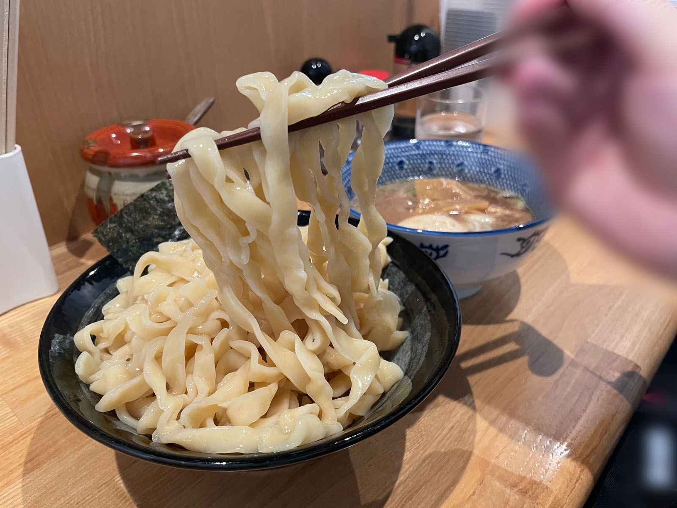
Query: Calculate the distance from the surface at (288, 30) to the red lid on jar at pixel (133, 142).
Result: 265 millimeters
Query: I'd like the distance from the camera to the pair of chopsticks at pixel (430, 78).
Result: 288 millimeters
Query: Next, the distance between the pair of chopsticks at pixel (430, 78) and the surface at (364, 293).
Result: 136 millimeters
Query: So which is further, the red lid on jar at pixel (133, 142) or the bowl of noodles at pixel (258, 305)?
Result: the red lid on jar
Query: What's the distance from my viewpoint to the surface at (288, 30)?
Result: 677 millimeters
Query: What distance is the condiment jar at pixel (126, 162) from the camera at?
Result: 478 millimeters
